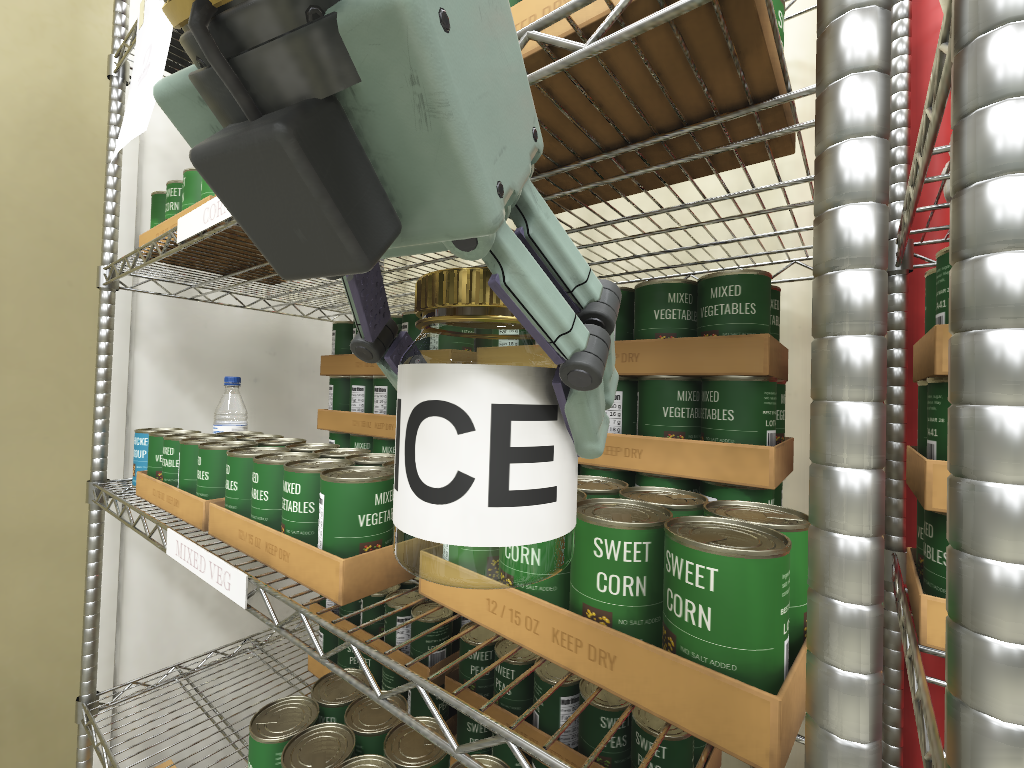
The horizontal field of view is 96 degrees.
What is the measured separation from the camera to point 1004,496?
14.8 centimetres

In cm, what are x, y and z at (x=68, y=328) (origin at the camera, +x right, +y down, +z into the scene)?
(-94.5, -11.8, 97.4)

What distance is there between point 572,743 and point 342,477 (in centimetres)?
50.4

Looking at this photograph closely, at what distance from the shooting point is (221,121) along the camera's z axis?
0.11 m

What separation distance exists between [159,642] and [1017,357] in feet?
5.04

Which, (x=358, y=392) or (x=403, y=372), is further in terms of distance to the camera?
(x=358, y=392)

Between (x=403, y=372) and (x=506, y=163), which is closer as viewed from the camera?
(x=506, y=163)

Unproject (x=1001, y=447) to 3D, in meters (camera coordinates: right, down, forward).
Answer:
(0.159, 0.021, 0.149)

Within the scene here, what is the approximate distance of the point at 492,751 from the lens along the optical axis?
2.290ft

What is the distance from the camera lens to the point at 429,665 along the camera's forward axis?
2.590 feet

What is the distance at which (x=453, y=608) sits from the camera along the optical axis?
41.1 cm

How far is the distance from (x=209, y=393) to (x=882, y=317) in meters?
1.37

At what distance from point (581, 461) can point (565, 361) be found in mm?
439

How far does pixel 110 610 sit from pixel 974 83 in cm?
150.3

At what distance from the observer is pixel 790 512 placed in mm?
368

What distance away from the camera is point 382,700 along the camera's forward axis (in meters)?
0.34

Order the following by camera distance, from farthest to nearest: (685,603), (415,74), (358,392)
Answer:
(358,392)
(685,603)
(415,74)

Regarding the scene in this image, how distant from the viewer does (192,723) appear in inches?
45.82

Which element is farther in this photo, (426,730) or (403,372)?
(426,730)

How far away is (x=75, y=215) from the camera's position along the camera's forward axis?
98.1 cm

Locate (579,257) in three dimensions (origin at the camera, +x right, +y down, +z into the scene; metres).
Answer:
(0.024, -0.045, 0.163)

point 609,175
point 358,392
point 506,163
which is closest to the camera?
point 506,163

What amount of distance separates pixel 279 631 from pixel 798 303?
0.89 meters
